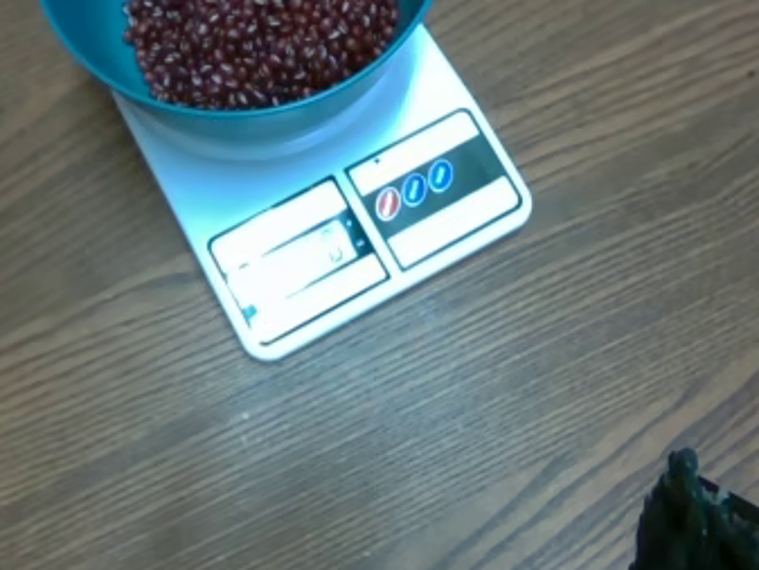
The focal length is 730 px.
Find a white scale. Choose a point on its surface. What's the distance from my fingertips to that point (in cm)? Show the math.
Where the fingertips would meet: pixel (296, 504), depth ≈ 9.5 cm
White scale: pixel (329, 212), depth ≈ 34.4 cm
Ahead = object depth - fingertip depth = 34.4 - 9.5 = 24.9 cm
Right of the fingertips ≈ 1.3 cm
Down from the fingertips ≈ -4.9 cm
Straight-line distance = √(ahead² + right² + down²) = √(24.9² + 1.3² + (-4.9)²) = 25.4 cm
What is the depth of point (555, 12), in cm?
39.3
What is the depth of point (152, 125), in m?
0.35
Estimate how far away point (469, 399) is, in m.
0.34
